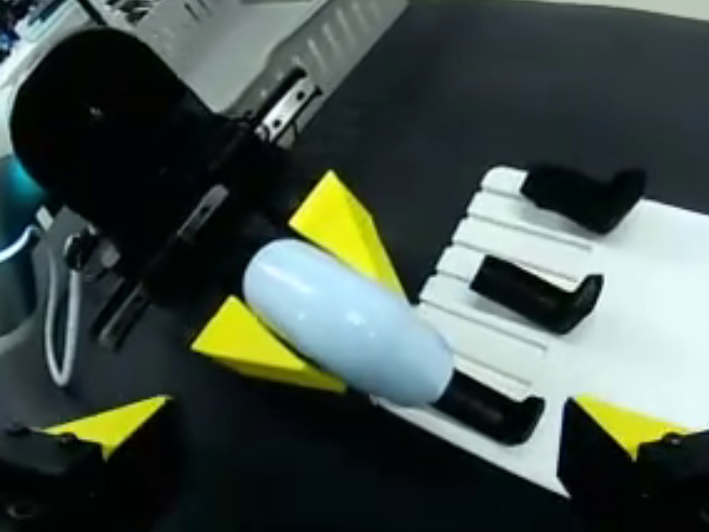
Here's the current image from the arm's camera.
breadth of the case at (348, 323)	2.4 cm
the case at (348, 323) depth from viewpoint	11.5 cm
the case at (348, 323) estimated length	5.7 cm
